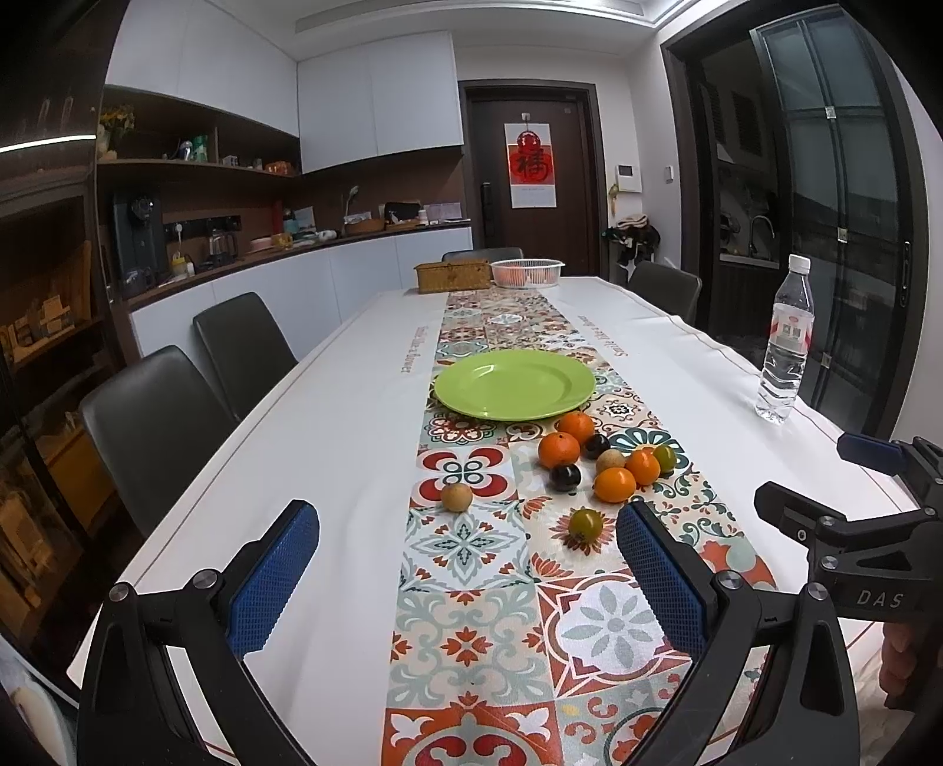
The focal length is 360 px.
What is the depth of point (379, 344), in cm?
75.7
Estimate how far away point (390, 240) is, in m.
2.00
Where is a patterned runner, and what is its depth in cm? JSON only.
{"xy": [531, 653], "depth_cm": 18.3}
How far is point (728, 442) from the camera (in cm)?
34.3
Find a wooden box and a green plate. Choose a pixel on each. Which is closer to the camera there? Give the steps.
Wooden box: at (457, 275), depth ≈ 119.2 cm
Green plate: at (512, 384), depth ≈ 50.9 cm
Comparison: 50.9 < 119.2
Answer: green plate
